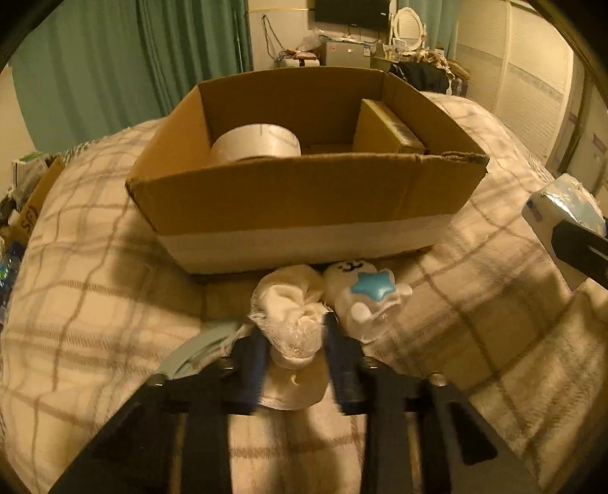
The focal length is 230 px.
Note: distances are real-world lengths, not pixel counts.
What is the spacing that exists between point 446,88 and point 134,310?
1.641 meters

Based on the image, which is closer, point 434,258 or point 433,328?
point 433,328

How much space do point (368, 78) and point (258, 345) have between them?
0.283m

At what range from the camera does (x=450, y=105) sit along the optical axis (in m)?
0.260

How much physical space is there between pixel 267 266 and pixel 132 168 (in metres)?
0.108

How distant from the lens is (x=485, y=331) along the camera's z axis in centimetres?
10.5

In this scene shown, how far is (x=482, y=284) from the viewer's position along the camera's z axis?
128mm

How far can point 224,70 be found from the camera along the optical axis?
5.021ft

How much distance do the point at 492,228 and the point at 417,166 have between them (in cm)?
13.2

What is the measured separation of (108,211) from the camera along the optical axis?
170 mm

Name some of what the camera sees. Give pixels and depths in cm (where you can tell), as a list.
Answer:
- yellow-brown carton (387, 130): 17.3 cm
- blue star (374, 287): 13.6 cm
- open brown cardboard box (304, 205): 11.5 cm
- pale grey-blue ring (197, 351)

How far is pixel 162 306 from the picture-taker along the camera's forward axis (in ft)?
0.464

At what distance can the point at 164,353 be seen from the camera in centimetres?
11.5

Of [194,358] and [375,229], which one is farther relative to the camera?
[375,229]

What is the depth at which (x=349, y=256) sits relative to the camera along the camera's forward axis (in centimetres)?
16.0

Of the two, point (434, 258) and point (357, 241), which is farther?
point (434, 258)

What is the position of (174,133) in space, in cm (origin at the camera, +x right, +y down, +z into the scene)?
(-9.4, -9.9, 14.6)

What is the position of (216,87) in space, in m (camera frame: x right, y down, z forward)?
(-0.085, -0.186, 0.192)
